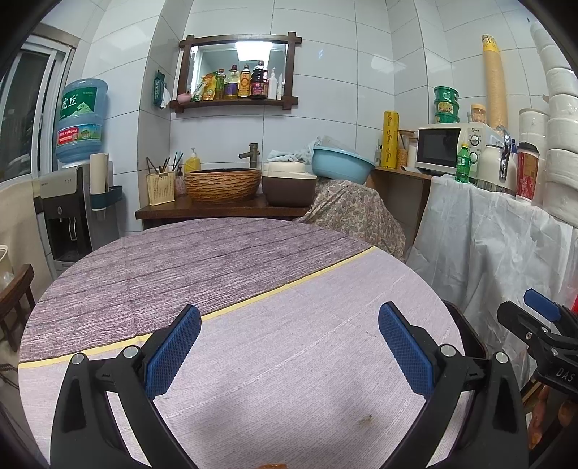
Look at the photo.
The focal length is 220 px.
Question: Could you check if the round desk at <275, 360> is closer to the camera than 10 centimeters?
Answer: no

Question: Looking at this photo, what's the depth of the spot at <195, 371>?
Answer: It's about 19.3 centimeters away.

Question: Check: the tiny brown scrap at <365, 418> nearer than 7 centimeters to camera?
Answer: no

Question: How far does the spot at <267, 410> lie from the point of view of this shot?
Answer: The camera is 16.2 centimeters from the spot at <267, 410>.

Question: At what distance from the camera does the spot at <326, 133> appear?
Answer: Roughly 125.7 centimeters from the viewpoint.

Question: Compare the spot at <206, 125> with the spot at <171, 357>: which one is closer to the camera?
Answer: The closer one is the spot at <171, 357>.

